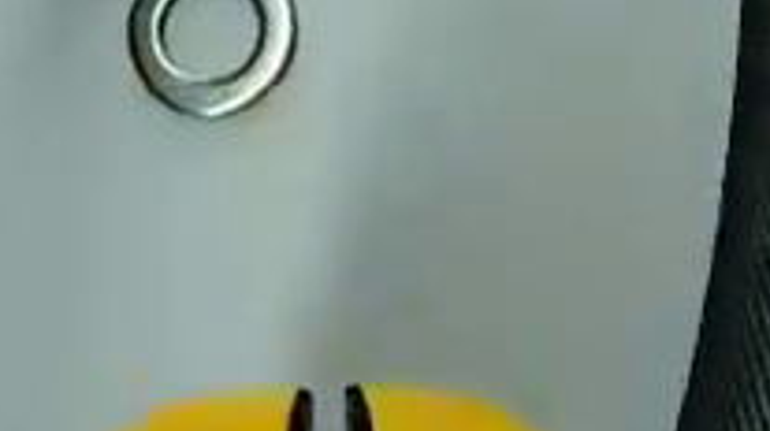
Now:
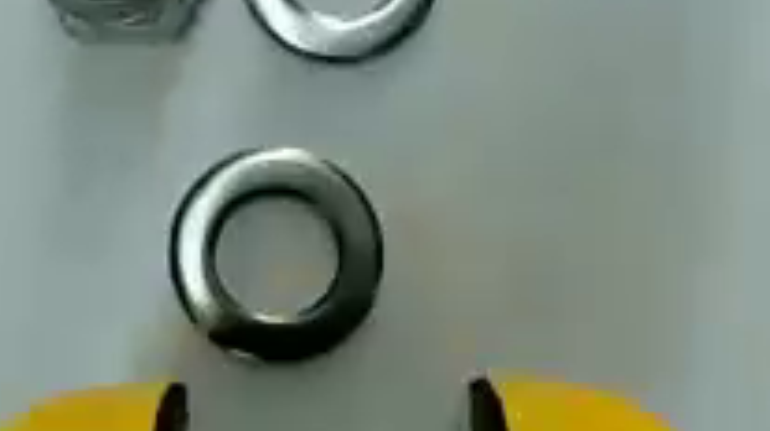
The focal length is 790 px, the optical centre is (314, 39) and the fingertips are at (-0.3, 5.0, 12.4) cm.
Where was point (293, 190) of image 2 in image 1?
out of view
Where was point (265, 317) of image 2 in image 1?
[204, 78]
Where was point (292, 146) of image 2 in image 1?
out of view
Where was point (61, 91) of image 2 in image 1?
out of view
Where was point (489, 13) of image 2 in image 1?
out of view
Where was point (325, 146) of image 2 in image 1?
out of view
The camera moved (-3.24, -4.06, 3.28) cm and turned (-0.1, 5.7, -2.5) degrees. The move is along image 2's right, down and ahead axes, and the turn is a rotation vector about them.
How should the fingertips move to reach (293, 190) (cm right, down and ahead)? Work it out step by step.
Match in image 1: out of view, so can't triangulate
Depth ≈ 13.6 cm
Right of the camera = (x - centre x) * depth / focal length = (293 - 314) * 13.6 / 790 = -0.4 cm
Down from the camera = (y - centre y) * depth / focal length = (190 - 39) * 13.6 / 790 = 2.6 cm
Offset = (right, down, depth) - fingertips = (-0.4, 2.6, 13.6) - (-0.3, 5.0, 12.4) = (-0.1, -2.4, 1.2) cm
Between the fingers? no
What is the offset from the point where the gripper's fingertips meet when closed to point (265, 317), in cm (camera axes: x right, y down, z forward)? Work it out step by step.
Match in image 1: (204, 78)
Lens distortion: small
Without the rotation = (204, 78) rotated by (0.1, -5.7, 2.5) degrees = (121, 71)
Parallax in y = 71 - 317 = -246 px
Pixels from centre = 71 - 39 = 32 px
Depth = (focal length * move down - pixels from centre * move ahead) / parallax = (790 * (-4.06) - 32 * 3.28) / (-246) = (-3207.4 - 104.96) / (-246) = -3312.36 / (-246) = 13.5 cm
Right of the camera ≈ -0.9 cm
Down from the camera ≈ 5.0 cm
Offset = (right, down, depth) - fingertips = (-0.9, 5.0, 13.5) - (-0.3, 5.0, 12.4) = (-0.6, 0.0, 1.1) cm
Between the fingers? maybe
